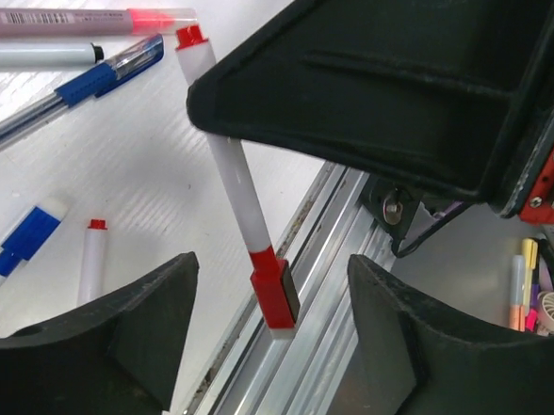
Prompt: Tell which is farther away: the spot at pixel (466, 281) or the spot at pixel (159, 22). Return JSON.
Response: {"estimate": "spot at pixel (466, 281)"}

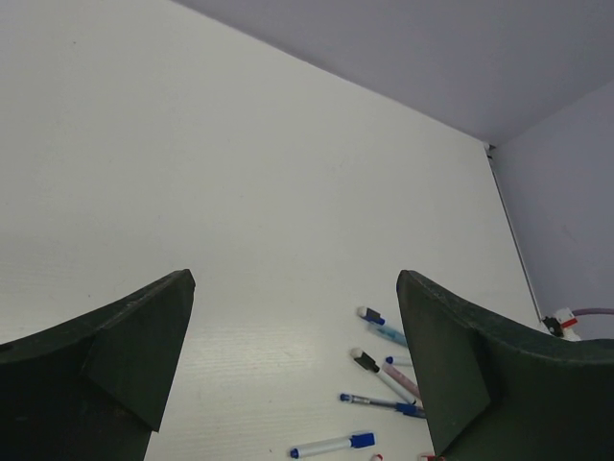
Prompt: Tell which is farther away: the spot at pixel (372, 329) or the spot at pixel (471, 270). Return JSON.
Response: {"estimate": "spot at pixel (471, 270)"}

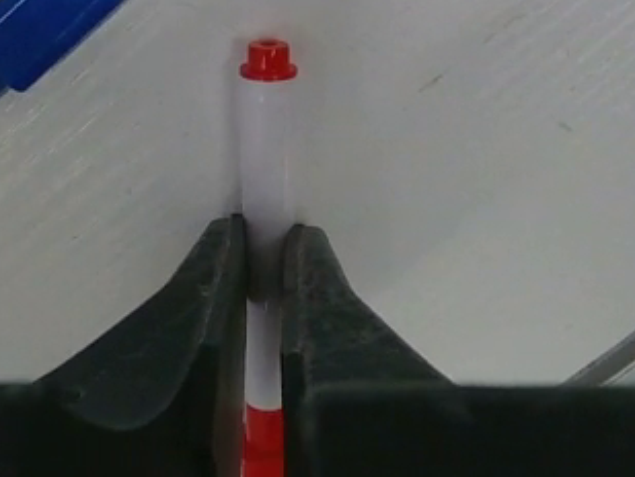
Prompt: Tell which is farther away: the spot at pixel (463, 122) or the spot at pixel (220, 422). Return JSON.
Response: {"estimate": "spot at pixel (463, 122)"}

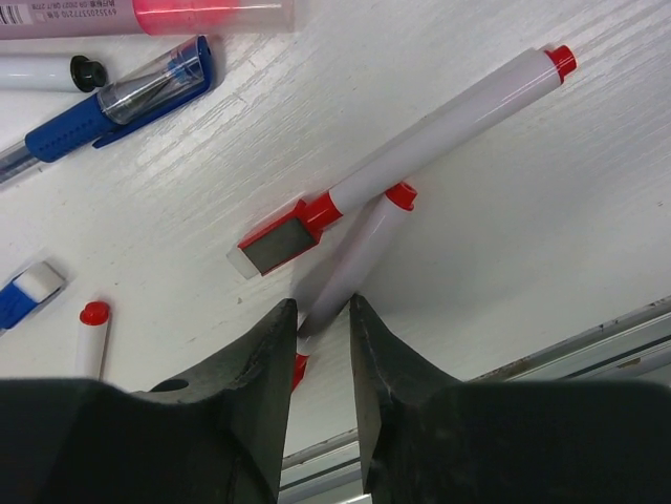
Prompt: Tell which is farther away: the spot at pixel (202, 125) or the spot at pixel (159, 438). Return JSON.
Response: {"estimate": "spot at pixel (202, 125)"}

